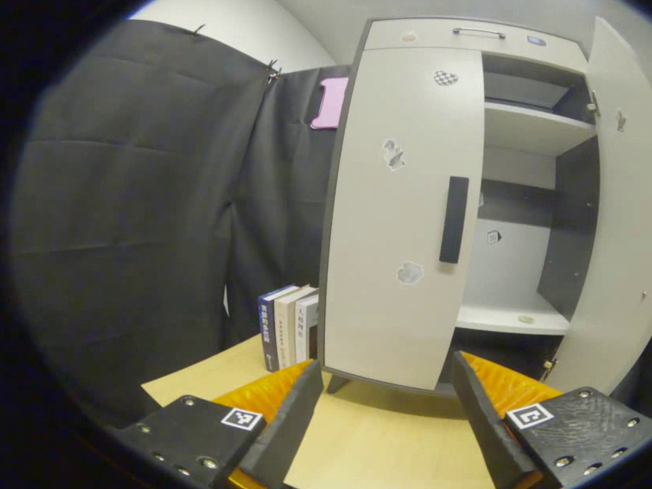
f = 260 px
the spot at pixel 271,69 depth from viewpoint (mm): 1178
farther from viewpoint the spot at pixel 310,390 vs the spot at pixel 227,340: spot at pixel 227,340
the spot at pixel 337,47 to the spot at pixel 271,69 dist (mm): 1171
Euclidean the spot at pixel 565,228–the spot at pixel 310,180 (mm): 977
